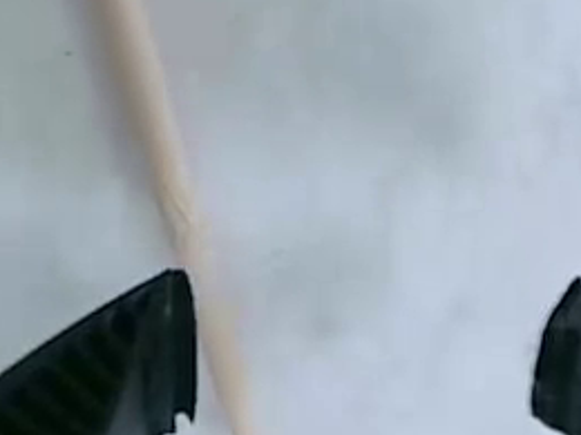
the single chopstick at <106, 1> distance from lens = 134 millimetres.
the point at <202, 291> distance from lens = 146 millimetres.
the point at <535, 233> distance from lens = 152 millimetres.
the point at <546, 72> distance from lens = 145 millimetres.
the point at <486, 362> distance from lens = 156 millimetres.
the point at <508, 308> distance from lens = 154 millimetres.
